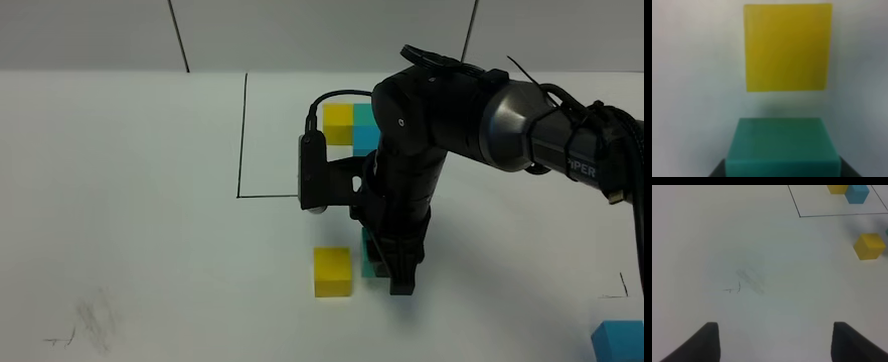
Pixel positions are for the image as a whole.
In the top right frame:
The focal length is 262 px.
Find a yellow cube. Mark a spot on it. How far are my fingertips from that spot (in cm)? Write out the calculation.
Where the fingertips would meet: pixel (775, 169), depth: about 12.0 cm
Yellow cube: pixel (788, 47), depth: about 12.2 cm
Forward = object depth - fingertip depth = 12.2 - 12.0 = 0.2 cm
Right of the fingertips: about 0.6 cm
Down from the fingertips: about -5.6 cm
Distance = sqrt(forward^2 + right^2 + down^2) = sqrt(0.2^2 + 0.6^2 + (-5.6)^2) = 5.6 cm
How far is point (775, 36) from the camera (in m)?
0.121
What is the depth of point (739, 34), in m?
0.155
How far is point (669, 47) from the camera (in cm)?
15.5
